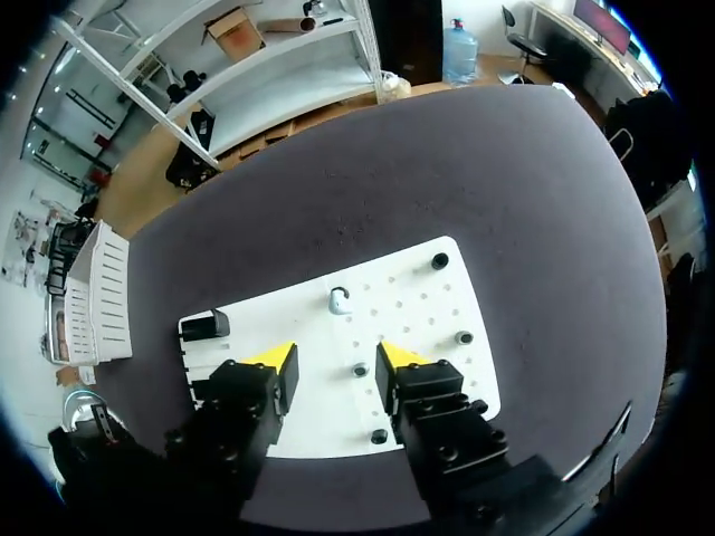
Q1. Camera-to-pixel [420, 134] range? A rough figure will do. Write numbers in words.
A1. twenty-two centimetres

Q2. For this image, determine the depth of pixel [263, 77]. A rough figure will do. Write numbers in words.
A2. one hundred twenty-one centimetres

Q3. Distance of pixel [419, 189] from the lens? A rough figure will do. Write numbers in words.
A3. twenty centimetres

Q4. Guess how far pixel [417, 271] is from the lens. A rough figure will do. Write numbers in words.
A4. eighteen centimetres

Q5. So how far is pixel [419, 189] from pixel [417, 271]? A rough figure will do. Write numbers in words.
A5. eight centimetres

